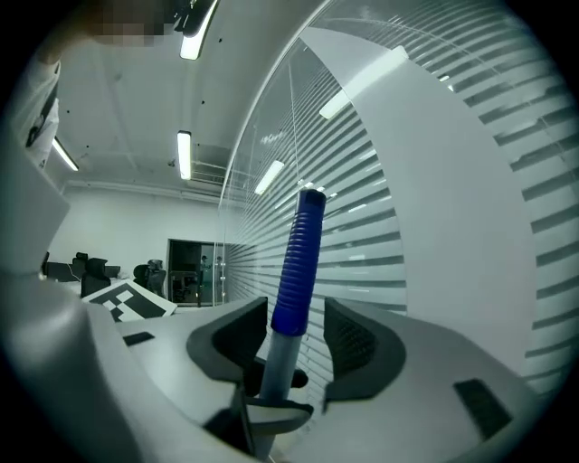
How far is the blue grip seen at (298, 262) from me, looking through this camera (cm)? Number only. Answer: 12
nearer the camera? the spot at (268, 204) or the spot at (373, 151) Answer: spot at (373, 151)
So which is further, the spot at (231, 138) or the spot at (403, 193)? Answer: spot at (231, 138)
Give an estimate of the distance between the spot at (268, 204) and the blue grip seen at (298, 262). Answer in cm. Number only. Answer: 36
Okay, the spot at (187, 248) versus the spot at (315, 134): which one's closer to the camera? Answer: spot at (315, 134)
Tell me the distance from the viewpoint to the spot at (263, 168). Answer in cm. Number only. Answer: 52
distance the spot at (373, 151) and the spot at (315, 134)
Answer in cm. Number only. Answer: 15
